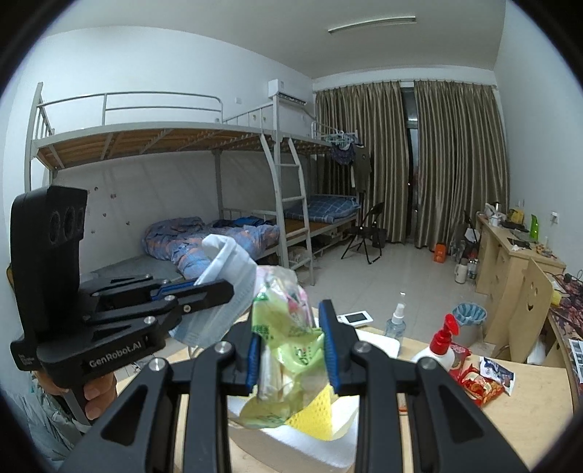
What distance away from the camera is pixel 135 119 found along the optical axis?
148.3 cm

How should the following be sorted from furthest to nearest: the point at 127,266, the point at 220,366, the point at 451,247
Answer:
the point at 451,247
the point at 127,266
the point at 220,366

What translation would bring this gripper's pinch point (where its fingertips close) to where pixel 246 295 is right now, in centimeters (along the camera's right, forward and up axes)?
(-3.4, 3.2, 0.2)

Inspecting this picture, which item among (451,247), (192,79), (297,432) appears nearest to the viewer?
(297,432)

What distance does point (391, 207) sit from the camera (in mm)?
3116

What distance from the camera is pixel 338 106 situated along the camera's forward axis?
123.27 inches

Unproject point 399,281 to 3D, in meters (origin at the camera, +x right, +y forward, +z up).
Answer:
(1.105, 2.091, -0.336)

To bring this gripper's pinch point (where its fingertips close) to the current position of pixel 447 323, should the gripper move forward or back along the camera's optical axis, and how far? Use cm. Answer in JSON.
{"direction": "forward", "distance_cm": 7.8}

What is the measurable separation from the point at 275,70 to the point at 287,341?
3.72m

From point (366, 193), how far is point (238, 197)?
1.94 metres

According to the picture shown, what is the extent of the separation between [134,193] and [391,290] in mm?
2584

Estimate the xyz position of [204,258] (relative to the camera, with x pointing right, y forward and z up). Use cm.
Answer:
(-51.9, 127.8, -5.9)

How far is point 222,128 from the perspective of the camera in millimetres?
1318

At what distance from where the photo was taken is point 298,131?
3242mm

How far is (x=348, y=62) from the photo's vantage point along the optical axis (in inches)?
97.87

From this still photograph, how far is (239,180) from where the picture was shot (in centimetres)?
258.8

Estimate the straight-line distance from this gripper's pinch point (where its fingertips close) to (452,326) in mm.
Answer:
208

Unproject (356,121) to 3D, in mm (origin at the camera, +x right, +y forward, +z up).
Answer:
(1029, 3028, 2016)

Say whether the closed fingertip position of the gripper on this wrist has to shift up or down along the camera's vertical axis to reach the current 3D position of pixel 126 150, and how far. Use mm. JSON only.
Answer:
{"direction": "up", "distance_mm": 839}

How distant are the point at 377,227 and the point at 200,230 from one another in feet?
7.49

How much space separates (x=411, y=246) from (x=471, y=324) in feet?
7.46

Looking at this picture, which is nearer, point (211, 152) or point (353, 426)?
point (353, 426)

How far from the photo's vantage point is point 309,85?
3229 millimetres

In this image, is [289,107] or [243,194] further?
[289,107]

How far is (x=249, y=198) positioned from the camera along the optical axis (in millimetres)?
2762

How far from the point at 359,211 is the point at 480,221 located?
6.084 ft
